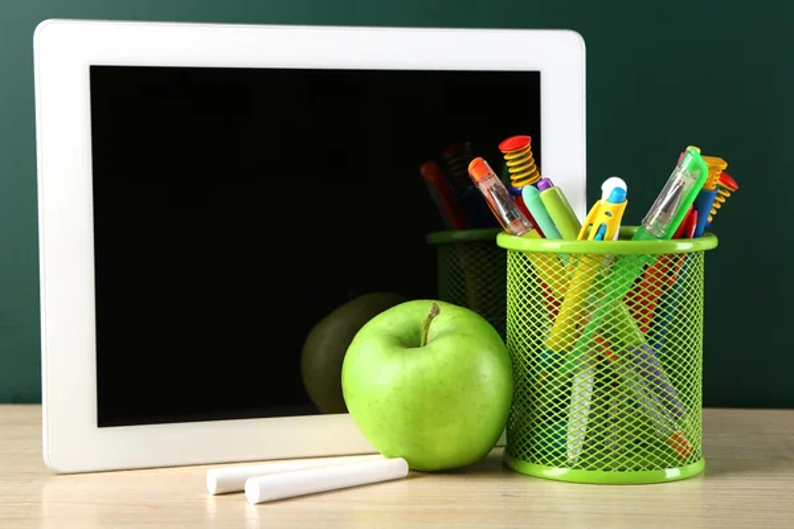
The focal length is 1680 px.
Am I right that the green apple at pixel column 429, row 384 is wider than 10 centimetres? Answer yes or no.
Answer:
No.
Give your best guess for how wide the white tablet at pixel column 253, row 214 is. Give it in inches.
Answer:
10.3 inches.
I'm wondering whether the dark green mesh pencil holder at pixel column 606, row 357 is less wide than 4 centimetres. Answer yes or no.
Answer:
No.
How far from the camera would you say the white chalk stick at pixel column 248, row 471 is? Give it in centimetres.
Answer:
67.2 centimetres.
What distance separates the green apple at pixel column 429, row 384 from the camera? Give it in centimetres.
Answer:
66.3 centimetres.
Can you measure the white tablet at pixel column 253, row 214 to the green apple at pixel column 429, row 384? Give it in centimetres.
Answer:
10.9 centimetres.
